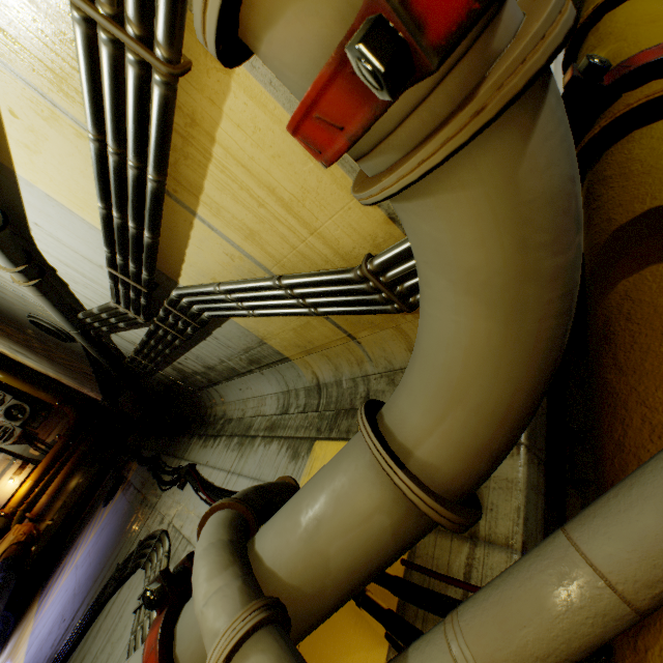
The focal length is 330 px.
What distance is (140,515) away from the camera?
19.7ft

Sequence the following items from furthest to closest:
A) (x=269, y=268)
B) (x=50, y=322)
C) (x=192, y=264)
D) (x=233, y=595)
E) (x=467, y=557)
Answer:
(x=50, y=322) > (x=192, y=264) > (x=269, y=268) > (x=467, y=557) > (x=233, y=595)

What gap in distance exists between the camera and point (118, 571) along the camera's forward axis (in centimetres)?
487

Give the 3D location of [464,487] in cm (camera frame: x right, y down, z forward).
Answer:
(50, 58, 123)

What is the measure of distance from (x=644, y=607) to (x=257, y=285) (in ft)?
7.57

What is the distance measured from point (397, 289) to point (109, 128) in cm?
170

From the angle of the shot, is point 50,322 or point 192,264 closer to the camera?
point 192,264

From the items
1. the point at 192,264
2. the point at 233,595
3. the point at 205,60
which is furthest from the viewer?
the point at 192,264

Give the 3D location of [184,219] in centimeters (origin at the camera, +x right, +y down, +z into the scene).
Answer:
(-100, -77, 226)

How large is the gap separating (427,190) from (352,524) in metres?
1.23

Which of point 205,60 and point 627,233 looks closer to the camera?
point 205,60

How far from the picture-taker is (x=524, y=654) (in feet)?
3.08

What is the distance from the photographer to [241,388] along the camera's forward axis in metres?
4.98

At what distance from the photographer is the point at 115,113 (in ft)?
5.14

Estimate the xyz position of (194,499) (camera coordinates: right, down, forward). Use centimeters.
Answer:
(-186, 228, 449)

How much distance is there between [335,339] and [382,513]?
67.9 inches

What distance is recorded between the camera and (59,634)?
5535 millimetres

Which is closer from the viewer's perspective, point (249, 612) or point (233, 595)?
point (249, 612)

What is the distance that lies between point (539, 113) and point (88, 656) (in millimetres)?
6668

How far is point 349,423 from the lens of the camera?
112 inches

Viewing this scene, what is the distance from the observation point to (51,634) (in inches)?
232

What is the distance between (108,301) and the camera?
163 inches

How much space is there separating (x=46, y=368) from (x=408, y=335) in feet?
48.9
